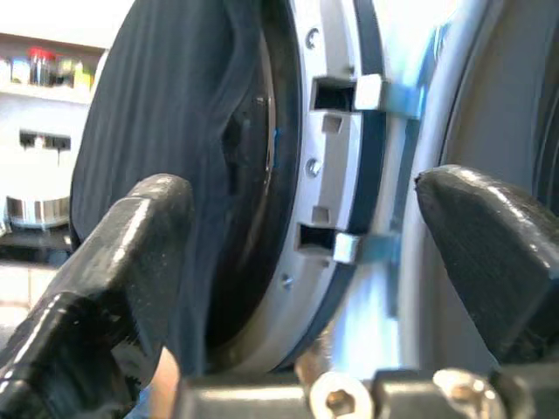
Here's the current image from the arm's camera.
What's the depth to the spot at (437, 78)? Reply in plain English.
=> Somewhere near 164 mm.
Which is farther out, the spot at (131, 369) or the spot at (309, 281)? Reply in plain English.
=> The spot at (309, 281) sits farther back.
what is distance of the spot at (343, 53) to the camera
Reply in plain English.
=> Roughly 191 mm.
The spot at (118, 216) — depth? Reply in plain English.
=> Estimated at 68 mm.
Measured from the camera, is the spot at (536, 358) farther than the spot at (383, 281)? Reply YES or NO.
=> NO
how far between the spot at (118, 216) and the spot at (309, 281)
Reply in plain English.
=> I get 158 mm.
